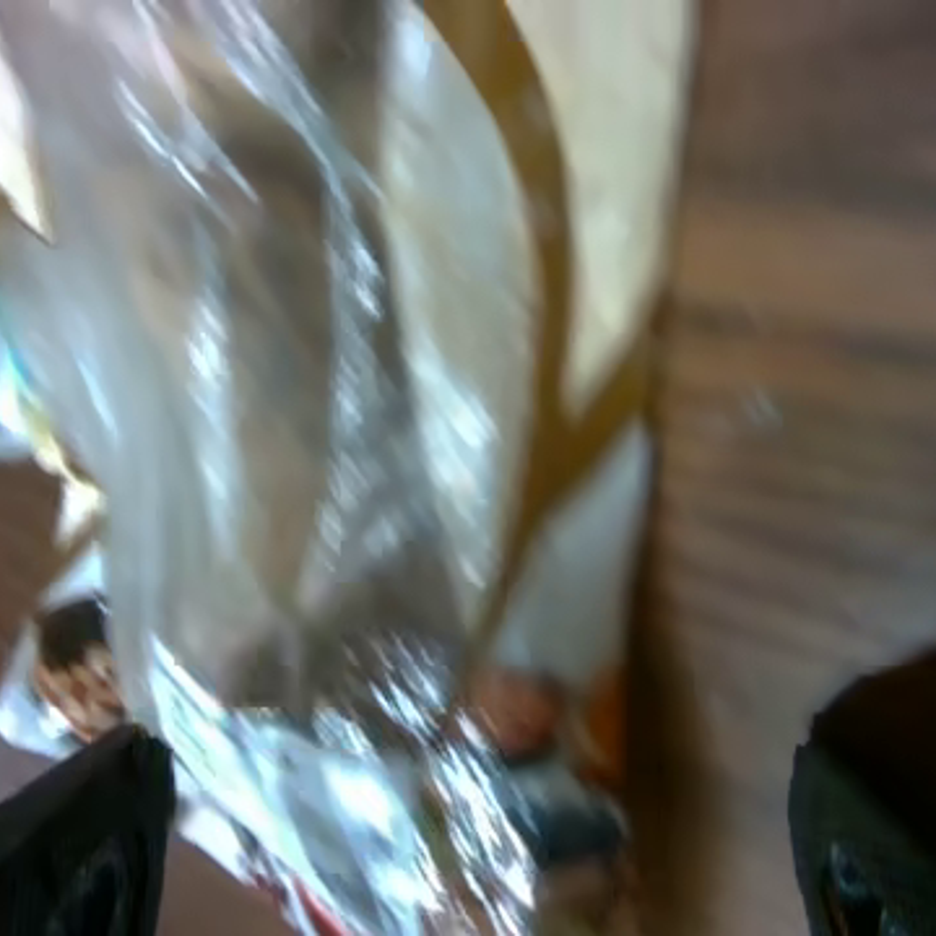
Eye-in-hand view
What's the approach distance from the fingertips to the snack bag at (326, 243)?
13 millimeters
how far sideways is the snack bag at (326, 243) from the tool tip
left 17 millimeters
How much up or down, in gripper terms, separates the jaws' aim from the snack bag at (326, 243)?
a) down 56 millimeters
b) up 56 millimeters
b)
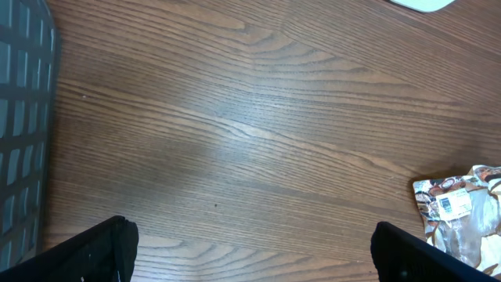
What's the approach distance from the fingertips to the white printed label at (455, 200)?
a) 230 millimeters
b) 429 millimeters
a)
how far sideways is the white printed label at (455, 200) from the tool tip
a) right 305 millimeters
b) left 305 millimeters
a)
